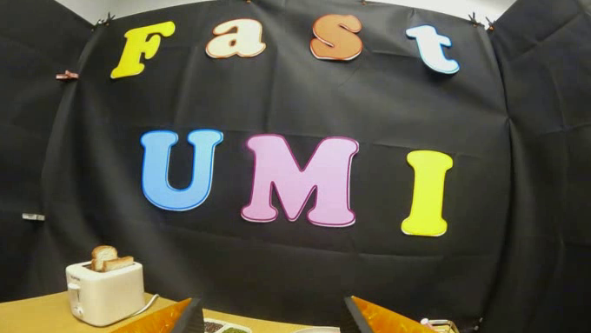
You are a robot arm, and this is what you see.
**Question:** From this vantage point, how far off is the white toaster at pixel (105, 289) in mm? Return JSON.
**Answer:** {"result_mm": 490}

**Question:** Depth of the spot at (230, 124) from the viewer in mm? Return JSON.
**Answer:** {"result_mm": 904}

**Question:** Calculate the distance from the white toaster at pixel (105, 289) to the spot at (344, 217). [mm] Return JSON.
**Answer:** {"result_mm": 679}

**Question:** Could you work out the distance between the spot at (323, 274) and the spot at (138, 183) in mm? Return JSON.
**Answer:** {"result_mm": 718}

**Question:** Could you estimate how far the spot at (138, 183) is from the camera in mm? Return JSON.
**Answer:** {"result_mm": 900}

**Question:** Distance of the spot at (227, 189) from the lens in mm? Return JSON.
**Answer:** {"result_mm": 859}

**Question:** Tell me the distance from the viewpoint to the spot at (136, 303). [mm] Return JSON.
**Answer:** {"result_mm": 587}

